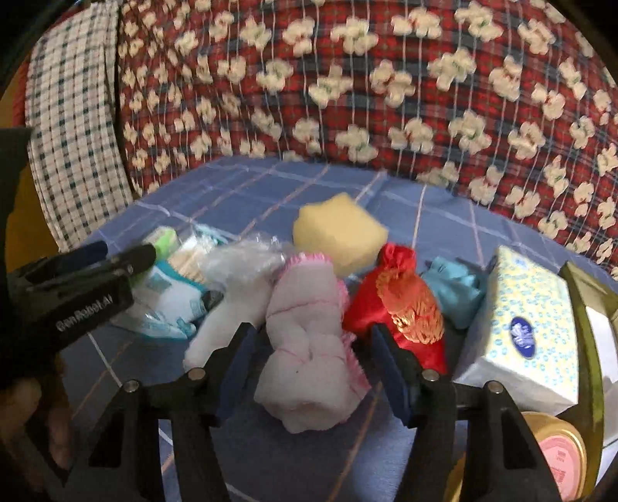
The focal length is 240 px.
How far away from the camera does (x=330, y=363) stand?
0.10 meters

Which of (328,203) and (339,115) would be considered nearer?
(328,203)

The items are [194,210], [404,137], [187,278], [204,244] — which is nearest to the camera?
[187,278]

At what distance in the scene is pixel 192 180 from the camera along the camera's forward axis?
0.39 m

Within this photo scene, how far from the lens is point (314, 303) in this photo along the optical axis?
4.86 inches

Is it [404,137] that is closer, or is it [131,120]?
[404,137]

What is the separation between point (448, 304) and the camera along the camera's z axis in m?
0.17

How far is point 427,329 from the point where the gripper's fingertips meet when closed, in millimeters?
70

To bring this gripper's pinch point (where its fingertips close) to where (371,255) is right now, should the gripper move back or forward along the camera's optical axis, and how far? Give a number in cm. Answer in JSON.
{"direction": "forward", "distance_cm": 6.2}

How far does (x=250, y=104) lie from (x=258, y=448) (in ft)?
1.72

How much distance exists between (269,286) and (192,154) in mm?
601

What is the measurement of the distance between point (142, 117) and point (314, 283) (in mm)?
813

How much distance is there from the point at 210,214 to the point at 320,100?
0.27 meters

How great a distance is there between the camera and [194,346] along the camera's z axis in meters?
0.12

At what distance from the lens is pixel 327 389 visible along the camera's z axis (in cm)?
8.7

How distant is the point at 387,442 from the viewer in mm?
103

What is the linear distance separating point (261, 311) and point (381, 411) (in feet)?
0.32

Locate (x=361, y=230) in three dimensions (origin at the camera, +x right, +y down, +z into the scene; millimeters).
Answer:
(40, -29, 188)

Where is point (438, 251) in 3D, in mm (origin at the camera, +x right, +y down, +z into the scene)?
(140, -15, 237)

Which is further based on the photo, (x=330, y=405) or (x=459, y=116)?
(x=459, y=116)

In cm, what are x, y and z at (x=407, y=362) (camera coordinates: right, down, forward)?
(3.7, 3.7, 8.1)

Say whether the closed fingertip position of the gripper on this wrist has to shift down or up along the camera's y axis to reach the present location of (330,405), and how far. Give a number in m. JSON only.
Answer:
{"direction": "down", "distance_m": 0.020}

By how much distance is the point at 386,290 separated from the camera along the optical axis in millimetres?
137

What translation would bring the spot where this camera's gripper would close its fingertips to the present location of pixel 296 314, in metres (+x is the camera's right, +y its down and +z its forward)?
(-0.009, -0.011, -0.006)

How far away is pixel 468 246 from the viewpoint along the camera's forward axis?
0.814 feet

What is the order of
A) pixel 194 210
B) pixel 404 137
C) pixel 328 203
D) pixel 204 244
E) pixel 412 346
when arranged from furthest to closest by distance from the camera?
pixel 404 137, pixel 194 210, pixel 328 203, pixel 204 244, pixel 412 346

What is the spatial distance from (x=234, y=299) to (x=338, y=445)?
111mm
